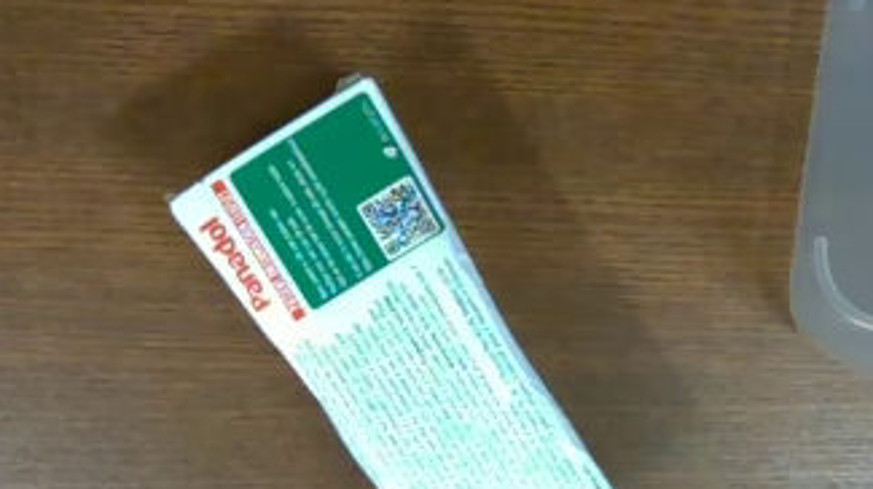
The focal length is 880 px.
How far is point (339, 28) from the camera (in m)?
0.205
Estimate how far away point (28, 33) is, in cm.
20.1
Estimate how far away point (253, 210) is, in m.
0.185
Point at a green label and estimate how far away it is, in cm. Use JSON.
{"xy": [334, 194], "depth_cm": 18.5}
